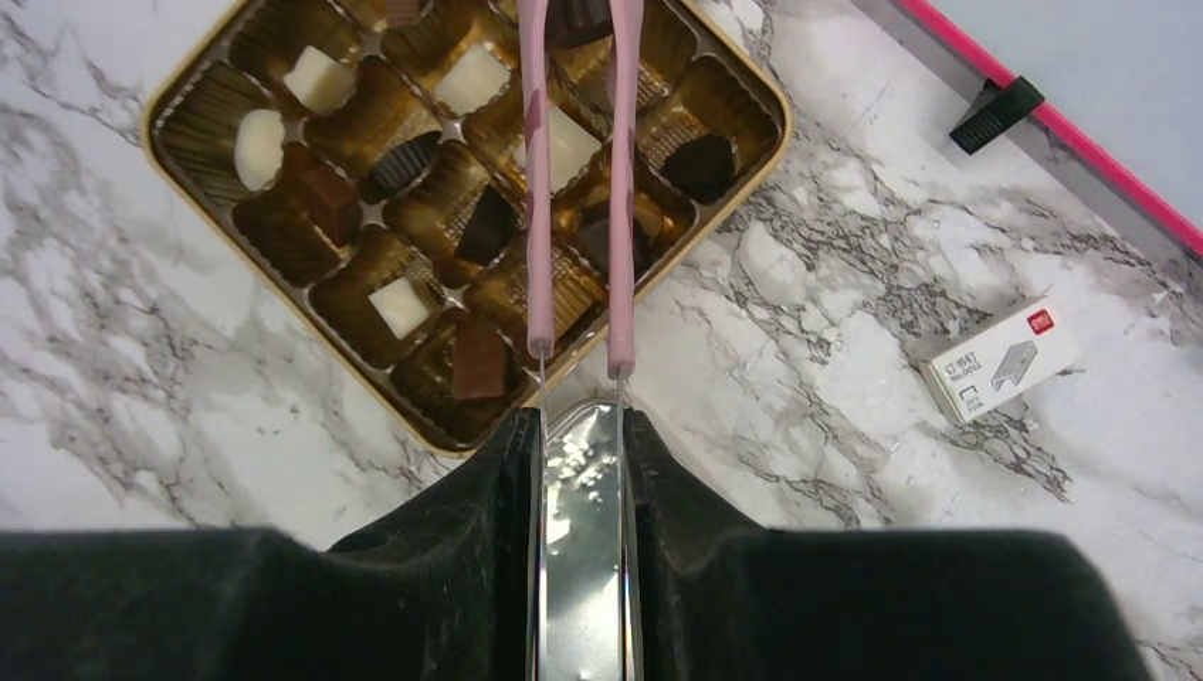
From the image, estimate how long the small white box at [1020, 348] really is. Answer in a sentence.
The maximum extent of the small white box at [1020, 348] is roughly 59 mm.

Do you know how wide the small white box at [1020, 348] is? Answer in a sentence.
The real width of the small white box at [1020, 348] is roughly 31 mm.

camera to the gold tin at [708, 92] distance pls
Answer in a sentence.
The distance from the camera to the gold tin at [708, 92] comes out to 231 mm.

